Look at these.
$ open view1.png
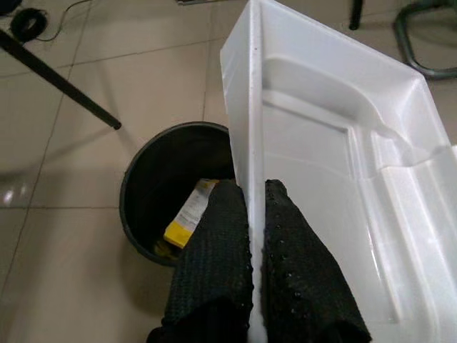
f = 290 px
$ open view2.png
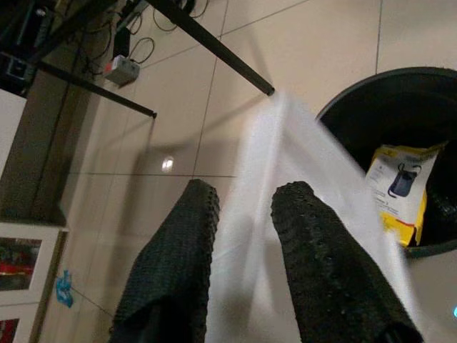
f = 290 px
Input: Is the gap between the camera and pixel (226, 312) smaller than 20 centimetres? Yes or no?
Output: yes
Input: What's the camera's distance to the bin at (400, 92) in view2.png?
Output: ~40.5 centimetres
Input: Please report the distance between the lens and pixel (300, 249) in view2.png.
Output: ~6.8 centimetres
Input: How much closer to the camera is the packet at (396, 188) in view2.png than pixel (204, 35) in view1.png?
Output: 42.4 centimetres
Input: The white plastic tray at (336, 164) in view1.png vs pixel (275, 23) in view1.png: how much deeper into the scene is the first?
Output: ~2.6 centimetres
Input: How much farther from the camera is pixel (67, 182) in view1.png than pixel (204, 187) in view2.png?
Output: 77.4 centimetres
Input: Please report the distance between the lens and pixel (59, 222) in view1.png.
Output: ~83.6 centimetres
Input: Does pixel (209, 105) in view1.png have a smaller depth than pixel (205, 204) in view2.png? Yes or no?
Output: no
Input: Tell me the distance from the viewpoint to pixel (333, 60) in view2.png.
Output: ~72.6 centimetres
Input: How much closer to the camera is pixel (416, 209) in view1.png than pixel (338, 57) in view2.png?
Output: 54.1 centimetres
